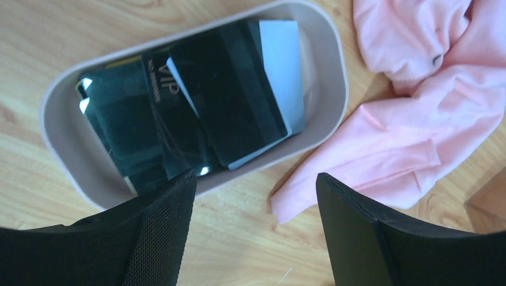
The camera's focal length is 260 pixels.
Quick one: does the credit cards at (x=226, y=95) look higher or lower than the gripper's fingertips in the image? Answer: higher
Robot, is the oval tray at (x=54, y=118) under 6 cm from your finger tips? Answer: no
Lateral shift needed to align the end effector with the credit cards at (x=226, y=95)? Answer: left 2.1 cm
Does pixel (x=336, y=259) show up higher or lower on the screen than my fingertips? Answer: lower
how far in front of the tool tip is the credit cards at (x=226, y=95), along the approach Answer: 5.4 cm
